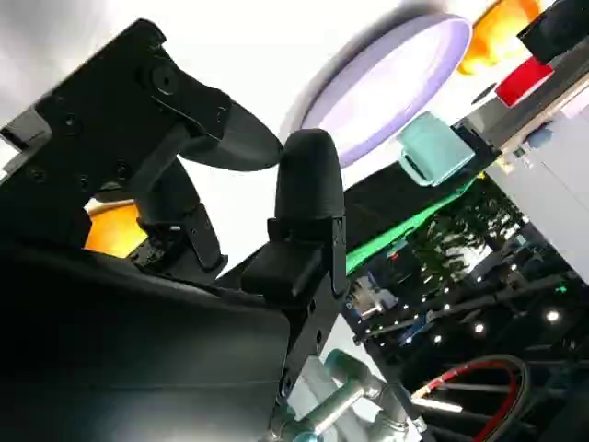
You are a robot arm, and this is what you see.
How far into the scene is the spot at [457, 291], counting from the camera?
It's roughly 448.2 centimetres from the lens.
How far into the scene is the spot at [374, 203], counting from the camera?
It's roughly 100.2 centimetres from the lens.
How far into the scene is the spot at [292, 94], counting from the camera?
It's roughly 26.4 centimetres from the lens.
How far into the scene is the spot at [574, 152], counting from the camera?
It's roughly 195.6 centimetres from the lens.
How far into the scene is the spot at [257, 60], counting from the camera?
It's roughly 21.1 centimetres from the lens.
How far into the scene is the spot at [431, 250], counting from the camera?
It's roughly 407.4 centimetres from the lens.
